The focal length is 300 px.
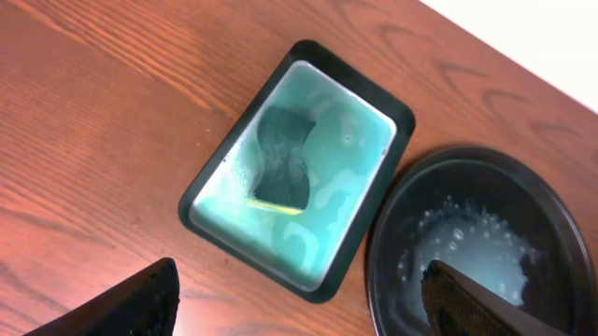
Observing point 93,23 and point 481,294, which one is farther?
point 93,23

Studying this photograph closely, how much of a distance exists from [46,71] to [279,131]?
0.26 m

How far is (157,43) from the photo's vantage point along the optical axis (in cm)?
36.4

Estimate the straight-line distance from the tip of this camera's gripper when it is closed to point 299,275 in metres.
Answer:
0.26

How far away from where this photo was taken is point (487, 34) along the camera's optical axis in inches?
19.53

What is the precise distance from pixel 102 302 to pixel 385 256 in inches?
13.81

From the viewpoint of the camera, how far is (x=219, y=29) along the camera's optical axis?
0.39m

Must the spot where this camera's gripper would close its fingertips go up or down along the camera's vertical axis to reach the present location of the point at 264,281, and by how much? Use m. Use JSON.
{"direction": "down", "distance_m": 0.091}

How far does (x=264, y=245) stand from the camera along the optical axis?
1.109ft

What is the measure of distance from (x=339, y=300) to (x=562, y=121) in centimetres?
49.2

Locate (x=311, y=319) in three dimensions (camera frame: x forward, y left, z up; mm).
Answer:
(337, -11, -169)

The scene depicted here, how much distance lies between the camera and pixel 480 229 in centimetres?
41.7

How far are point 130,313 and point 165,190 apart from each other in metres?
0.28

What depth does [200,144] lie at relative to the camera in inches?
13.79

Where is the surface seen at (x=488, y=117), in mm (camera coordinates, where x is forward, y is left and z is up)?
(473, -293, 81)

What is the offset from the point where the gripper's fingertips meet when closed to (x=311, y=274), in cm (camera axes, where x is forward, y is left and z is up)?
(25.0, -1.3, -8.7)

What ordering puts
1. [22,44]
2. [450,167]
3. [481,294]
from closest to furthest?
[481,294], [22,44], [450,167]

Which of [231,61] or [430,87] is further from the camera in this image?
[430,87]

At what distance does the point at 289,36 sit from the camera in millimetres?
414

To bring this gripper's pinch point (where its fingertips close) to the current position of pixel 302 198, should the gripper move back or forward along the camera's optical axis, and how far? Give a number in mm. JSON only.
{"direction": "forward", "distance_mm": 240}

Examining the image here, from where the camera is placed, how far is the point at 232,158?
0.35 m

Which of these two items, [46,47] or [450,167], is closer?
[46,47]

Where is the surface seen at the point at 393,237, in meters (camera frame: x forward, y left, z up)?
(0.382, -0.115, -0.087)

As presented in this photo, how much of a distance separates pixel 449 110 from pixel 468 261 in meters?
0.22

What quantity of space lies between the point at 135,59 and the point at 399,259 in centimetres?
39.8

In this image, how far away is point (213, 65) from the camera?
376 mm

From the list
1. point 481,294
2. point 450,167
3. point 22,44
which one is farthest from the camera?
point 450,167
